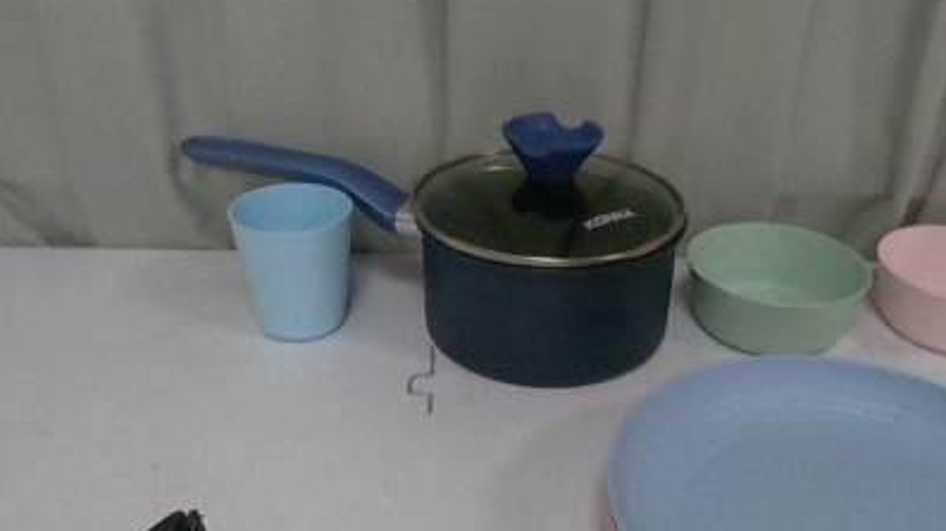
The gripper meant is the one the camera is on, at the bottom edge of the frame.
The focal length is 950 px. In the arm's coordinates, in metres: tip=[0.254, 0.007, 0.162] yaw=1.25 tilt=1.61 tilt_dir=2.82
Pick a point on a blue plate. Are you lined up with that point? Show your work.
Blue plate: pixel (808, 503)
Where the gripper would land, going straight down: below the image
Error right in the image ≈ 0.159 m
Error up in the image ≈ 0.296 m
Image right, in the arm's axes = (cos(yaw), sin(yaw)) = (cos(1.25), sin(1.25)) = (0.315, 0.949)
Image up, in the arm's axes = (-sin(yaw), cos(yaw)) = (-0.949, 0.315)
Move = error right × image right + error up × image up = 0.159 × (0.315, 0.949) + 0.296 × (-0.949, 0.315) = (-0.231, 0.244) m
New position = tip + move = (0.254, 0.007) + (-0.231, 0.244) = (0.023, 0.251) m
Length of the move = √((-0.231)² + 0.244²) = 0.336 m
Lined up (within 0.02 m)? 0.336 ≥ 0.02, so no
